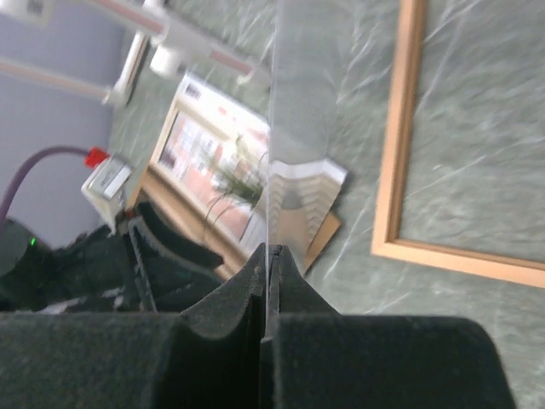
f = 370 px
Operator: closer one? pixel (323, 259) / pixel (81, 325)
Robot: pixel (81, 325)
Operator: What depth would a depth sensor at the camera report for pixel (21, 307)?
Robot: about 32.9 centimeters
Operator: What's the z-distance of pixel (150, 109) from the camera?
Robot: about 73.6 centimeters
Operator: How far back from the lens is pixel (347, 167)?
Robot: about 44.2 centimeters
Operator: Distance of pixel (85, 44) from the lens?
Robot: about 80.3 centimeters
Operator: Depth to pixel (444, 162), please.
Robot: about 37.0 centimeters
